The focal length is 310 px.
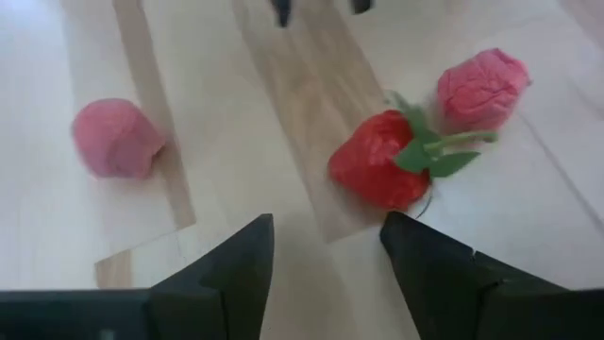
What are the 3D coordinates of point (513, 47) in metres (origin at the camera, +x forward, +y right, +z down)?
(0.115, 0.080, -0.047)

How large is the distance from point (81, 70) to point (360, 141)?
124 mm

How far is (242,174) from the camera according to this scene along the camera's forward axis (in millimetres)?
110

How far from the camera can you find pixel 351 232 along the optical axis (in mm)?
99

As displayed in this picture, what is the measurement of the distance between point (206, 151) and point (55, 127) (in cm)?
6.6

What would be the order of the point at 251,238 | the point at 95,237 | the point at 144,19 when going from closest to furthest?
1. the point at 251,238
2. the point at 95,237
3. the point at 144,19

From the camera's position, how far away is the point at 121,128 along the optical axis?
0.328 ft

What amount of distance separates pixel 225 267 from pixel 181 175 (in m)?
0.056

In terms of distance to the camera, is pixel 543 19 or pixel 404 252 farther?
pixel 543 19

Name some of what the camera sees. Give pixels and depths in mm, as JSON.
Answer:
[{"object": "green stalk", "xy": [433, 148], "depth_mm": 92}]

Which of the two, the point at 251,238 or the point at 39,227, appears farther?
the point at 39,227

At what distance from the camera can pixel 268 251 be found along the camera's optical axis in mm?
92

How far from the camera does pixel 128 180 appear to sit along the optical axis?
0.371 feet

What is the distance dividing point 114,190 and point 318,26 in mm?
102

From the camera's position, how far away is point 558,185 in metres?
0.099

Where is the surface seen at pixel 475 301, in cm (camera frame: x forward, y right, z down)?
(6.1, 3.5, 2.6)

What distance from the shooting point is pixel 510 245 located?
0.309ft

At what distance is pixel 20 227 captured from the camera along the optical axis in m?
0.112
